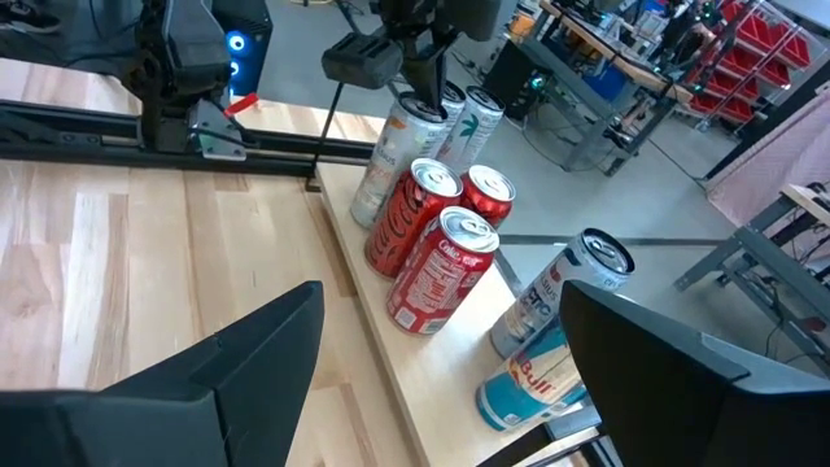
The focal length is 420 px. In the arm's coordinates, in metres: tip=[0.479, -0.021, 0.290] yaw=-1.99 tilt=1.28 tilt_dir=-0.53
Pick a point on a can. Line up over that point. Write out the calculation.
Can: pixel (454, 252)
Going straight down, the gripper lands: below the picture
Error right in the picture ≈ 0.075 m
Error up in the picture ≈ 0.186 m
Picture right, in the arm's axes = (cos(yaw), sin(yaw)) = (cos(-1.99), sin(-1.99)) = (-0.407, -0.913)
Picture up, in the arm's axes = (-sin(yaw), cos(yaw)) = (0.913, -0.407)
Move = error right × picture right + error up × picture up = 0.075 × (-0.407, -0.913) + 0.186 × (0.913, -0.407) = (0.139, -0.144) m
Target = tip + move = (0.479, -0.021) + (0.139, -0.144) = (0.618, -0.165) m
Distance to move = √(0.139² + (-0.144)²) = 0.200 m
Already lined up (within 0.02 m)? 0.200 ≥ 0.02, so no
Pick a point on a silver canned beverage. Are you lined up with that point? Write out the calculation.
Silver canned beverage: pixel (413, 127)
Going straight down, the gripper lands: below the picture
Error right in the picture ≈ 0.024 m
Error up in the picture ≈ 0.310 m
Picture right, in the arm's axes = (cos(yaw), sin(yaw)) = (cos(-1.99), sin(-1.99)) = (-0.407, -0.913)
Picture up, in the arm's axes = (-sin(yaw), cos(yaw)) = (0.913, -0.407)
Move = error right × picture right + error up × picture up = 0.024 × (-0.407, -0.913) + 0.310 × (0.913, -0.407) = (0.273, -0.148) m
Target = tip + move = (0.479, -0.021) + (0.273, -0.148) = (0.752, -0.169) m
Distance to move = √(0.273² + (-0.148)²) = 0.311 m
Lined up (within 0.02 m)? 0.311 ≥ 0.02, so no
